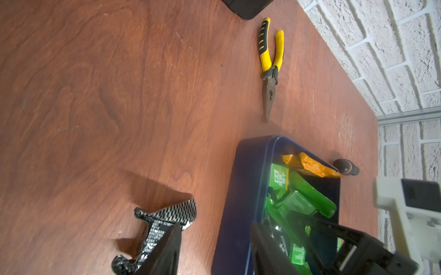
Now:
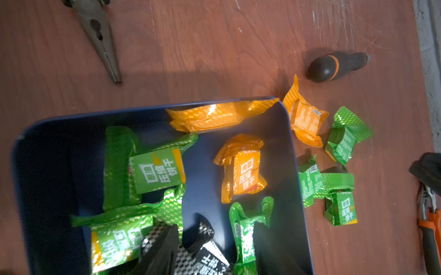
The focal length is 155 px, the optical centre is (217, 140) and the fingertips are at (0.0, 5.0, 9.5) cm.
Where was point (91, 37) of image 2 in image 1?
[266, 97]
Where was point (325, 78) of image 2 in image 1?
[343, 172]
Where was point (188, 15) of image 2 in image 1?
[296, 105]
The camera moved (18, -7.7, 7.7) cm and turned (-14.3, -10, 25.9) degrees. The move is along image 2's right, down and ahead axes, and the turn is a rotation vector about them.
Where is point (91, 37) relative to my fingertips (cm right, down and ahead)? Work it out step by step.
Same point in image 1: (266, 97)
Lens distortion: small
Corrected for the turn = (266, 97) rotated by (14.3, 10, -25.9) degrees = (267, 19)
Parallax in x = 267 − 91 = 176 px
Pixels from centre = 267 − 217 = 50 px
Depth = (focal length × move right − pixels from centre × move ahead) ÷ parallax = (155 × 18 − 50 × 7.7) ÷ 176 = (2790 − 385) ÷ 176 = 2405 ÷ 176 = 13.7 cm
Right of the camera ≈ -11.2 cm
Down from the camera ≈ -8.7 cm
From the fingertips = (right, down, depth) − fingertips = (-11.2, -8.7, 13.7) − (0.0, 5.0, 9.5) = (-11.2, -13.7, 4.2) cm
Between the fingers? no
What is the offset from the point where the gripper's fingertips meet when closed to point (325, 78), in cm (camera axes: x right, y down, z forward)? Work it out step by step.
Same point in image 1: (343, 172)
Lens distortion: small
Corrected for the turn = (343, 172) rotated by (14.3, 10, -25.9) degrees = (392, 59)
Parallax in x = 392 − 325 = 67 px
Pixels from centre = 392 − 217 = 175 px
Depth = (focal length × move right − pixels from centre × move ahead) ÷ parallax = (155 × 18 − 175 × 7.7) ÷ 67 = (2790 − 1347.5) ÷ 67 = 1442.5 ÷ 67 = 21.5 cm
Right of the camera ≈ 15.0 cm
Down from the camera ≈ -8.1 cm
From the fingertips = (right, down, depth) − fingertips = (15.0, -8.1, 21.5) − (0.0, 5.0, 9.5) = (15.0, -13.1, 12.0) cm
Between the fingers? no
